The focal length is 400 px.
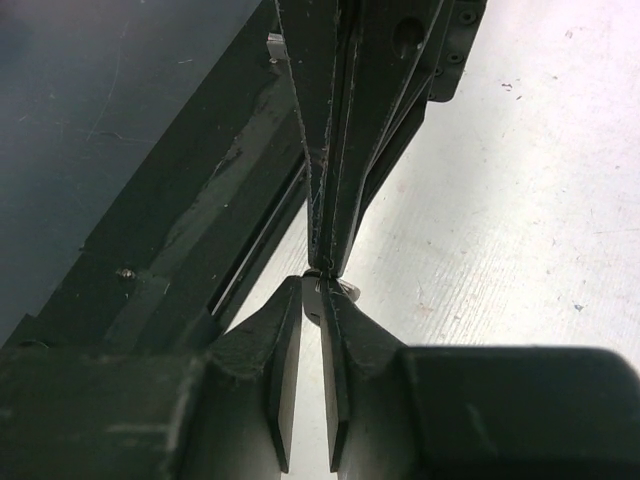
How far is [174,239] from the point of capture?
1.103 ft

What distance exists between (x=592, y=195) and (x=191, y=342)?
13.24 inches

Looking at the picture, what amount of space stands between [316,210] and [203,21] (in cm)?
39.0

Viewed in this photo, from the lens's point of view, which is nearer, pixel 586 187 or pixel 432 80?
pixel 432 80

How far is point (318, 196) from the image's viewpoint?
0.13 metres

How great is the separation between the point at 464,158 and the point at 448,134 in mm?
27

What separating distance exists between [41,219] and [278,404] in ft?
1.23

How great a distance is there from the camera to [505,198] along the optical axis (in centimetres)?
31.5

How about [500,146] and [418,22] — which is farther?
[500,146]

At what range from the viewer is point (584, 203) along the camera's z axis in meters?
0.31

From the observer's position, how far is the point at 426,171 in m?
0.33

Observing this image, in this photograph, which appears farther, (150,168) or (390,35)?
(150,168)

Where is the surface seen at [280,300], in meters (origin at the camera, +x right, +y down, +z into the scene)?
(-0.011, 0.018, 0.116)

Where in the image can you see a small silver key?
(354, 293)

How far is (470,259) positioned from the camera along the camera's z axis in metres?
0.30

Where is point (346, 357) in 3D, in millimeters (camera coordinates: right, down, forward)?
(6, 23, 76)

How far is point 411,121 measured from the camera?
156 mm

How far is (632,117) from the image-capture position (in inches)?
12.84
